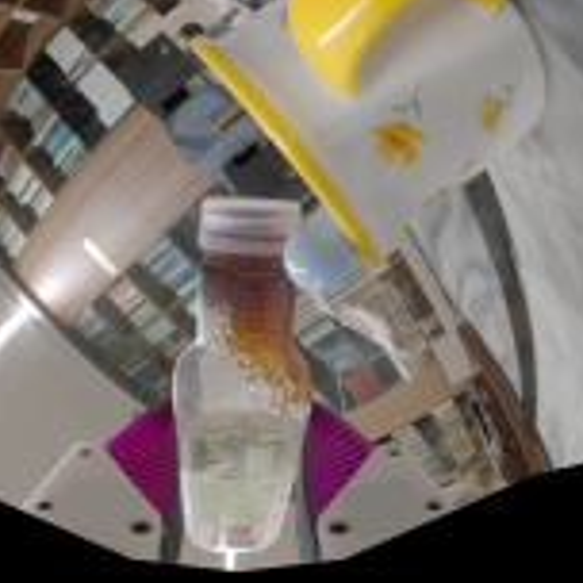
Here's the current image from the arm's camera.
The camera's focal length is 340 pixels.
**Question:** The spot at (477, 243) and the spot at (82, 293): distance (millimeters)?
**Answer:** That's roughly 2765 millimeters.

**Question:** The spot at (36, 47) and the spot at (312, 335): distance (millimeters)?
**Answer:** That's roughly 3055 millimeters.

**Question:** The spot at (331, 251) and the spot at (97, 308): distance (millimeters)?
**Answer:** That's roughly 2808 millimeters.

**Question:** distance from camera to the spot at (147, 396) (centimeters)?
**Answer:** The spot at (147, 396) sits about 290.8 centimeters away.

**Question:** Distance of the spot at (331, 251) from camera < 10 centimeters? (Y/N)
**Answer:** Y.

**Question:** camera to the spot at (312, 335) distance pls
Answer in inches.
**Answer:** Estimated at 102.4 inches.

